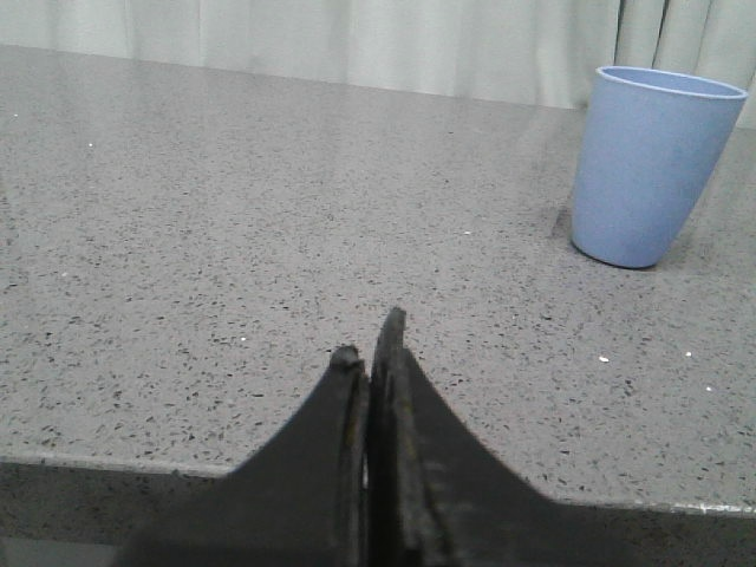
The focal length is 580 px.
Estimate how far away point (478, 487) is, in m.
0.071
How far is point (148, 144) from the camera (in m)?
0.464
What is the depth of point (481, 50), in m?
0.742
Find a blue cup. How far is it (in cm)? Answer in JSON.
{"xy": [649, 165], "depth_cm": 31.3}
